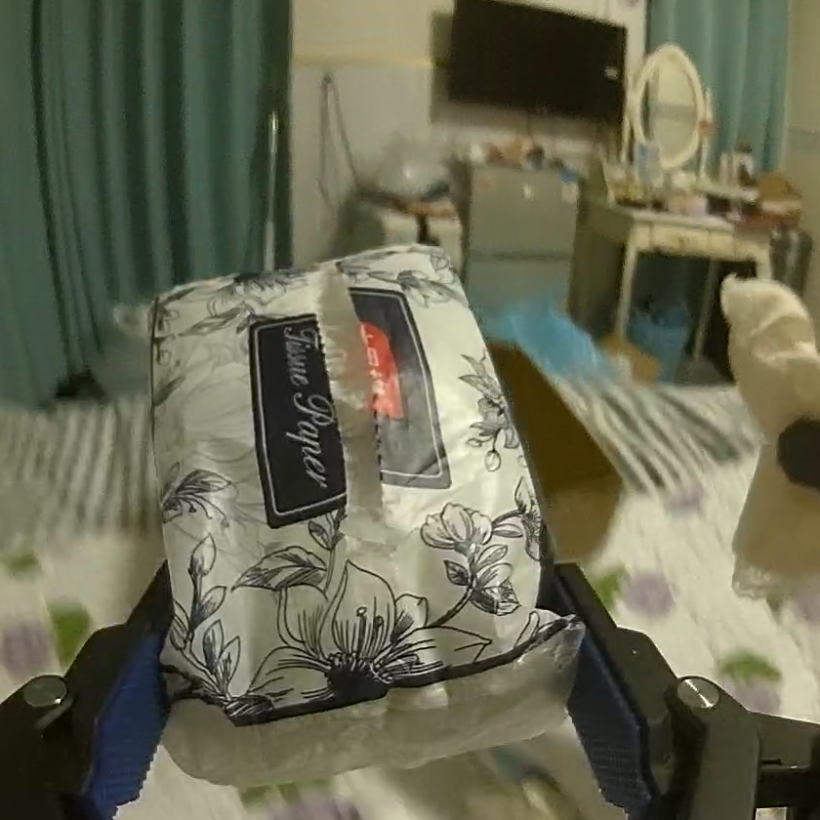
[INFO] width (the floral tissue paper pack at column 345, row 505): 67 millimetres
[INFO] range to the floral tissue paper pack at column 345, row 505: 102 millimetres
